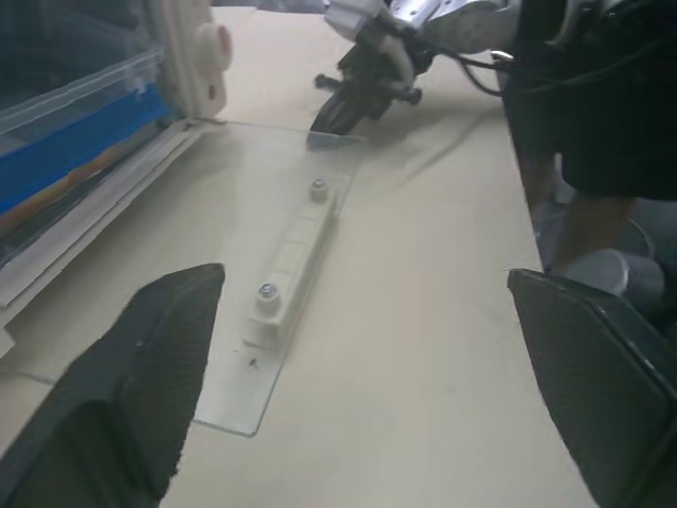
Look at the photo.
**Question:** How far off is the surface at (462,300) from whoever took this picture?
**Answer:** 9.9 in.

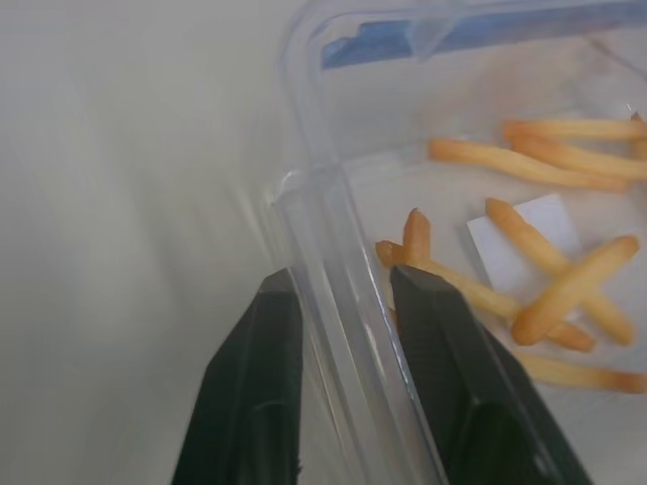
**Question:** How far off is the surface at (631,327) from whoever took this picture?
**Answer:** 5.6 in.

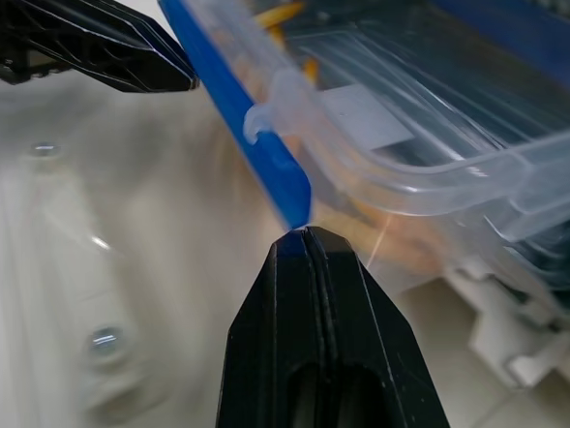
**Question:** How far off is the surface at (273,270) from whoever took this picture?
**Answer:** 2.8 in.

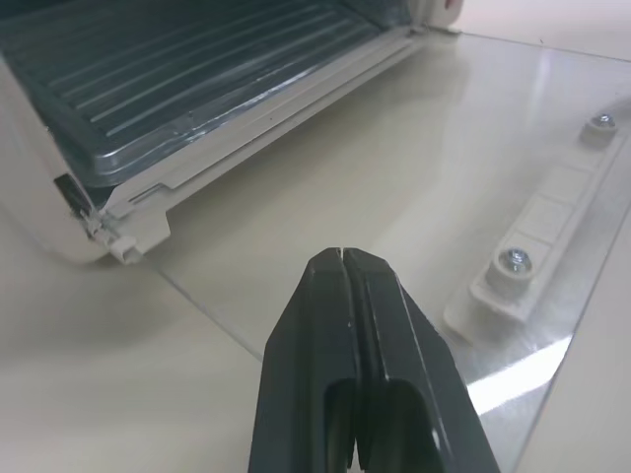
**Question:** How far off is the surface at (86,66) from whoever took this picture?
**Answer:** 8.5 in.

